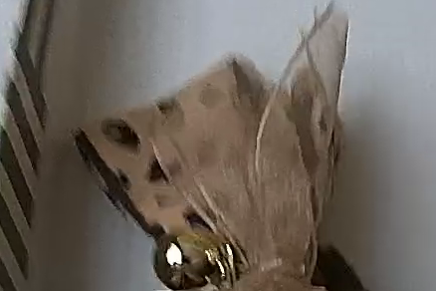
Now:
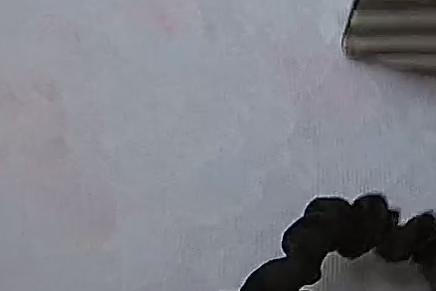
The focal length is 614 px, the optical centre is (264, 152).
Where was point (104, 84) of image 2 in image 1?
out of view
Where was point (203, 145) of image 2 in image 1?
out of view
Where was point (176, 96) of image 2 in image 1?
out of view
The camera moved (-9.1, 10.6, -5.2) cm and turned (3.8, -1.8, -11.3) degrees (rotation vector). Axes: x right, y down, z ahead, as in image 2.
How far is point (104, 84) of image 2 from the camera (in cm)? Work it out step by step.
Same point in image 1: out of view, so can't triangulate
Depth by eye ~ 16.6 cm
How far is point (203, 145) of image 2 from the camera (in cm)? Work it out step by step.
Same point in image 1: out of view, so can't triangulate
Depth by eye ~ 16.3 cm
